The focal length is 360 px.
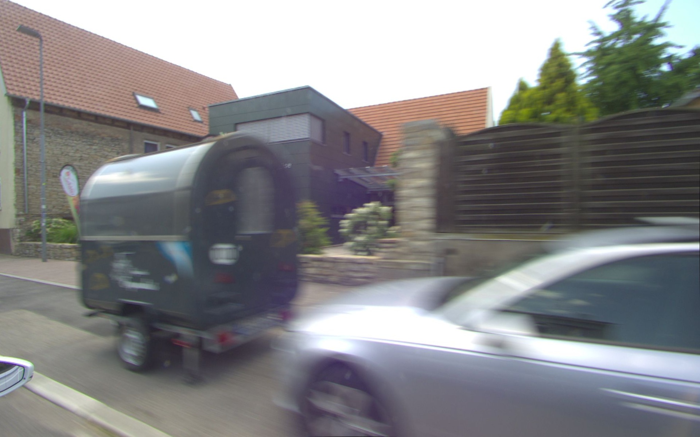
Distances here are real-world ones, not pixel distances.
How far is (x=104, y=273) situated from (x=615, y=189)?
694 cm

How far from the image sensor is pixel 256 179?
386cm

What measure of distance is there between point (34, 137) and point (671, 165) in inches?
908

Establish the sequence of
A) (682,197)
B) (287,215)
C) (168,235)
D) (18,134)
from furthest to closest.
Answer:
1. (18,134)
2. (682,197)
3. (287,215)
4. (168,235)

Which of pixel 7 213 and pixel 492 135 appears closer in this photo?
pixel 492 135

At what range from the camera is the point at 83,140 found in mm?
18572

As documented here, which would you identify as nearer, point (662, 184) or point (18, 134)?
point (662, 184)

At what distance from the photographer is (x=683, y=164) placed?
200 inches

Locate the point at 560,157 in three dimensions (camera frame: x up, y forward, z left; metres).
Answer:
(1.03, 5.71, -3.35)

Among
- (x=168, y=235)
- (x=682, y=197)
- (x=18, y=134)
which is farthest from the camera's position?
(x=18, y=134)

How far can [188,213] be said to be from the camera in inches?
124

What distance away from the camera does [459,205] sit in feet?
21.1

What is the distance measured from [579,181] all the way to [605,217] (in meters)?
0.64

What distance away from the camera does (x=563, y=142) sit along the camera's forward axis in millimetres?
5704

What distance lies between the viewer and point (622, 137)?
535cm

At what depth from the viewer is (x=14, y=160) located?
53.6 feet

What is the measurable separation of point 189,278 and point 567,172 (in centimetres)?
560

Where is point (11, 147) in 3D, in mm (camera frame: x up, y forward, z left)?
(3408, 16280, 15438)

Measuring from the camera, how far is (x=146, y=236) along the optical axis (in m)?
3.51

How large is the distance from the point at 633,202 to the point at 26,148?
22.6 meters

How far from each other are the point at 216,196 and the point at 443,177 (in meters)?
4.75

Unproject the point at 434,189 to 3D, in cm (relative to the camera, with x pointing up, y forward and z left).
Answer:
(63, 661, -154)

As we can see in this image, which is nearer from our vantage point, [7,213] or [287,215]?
[287,215]
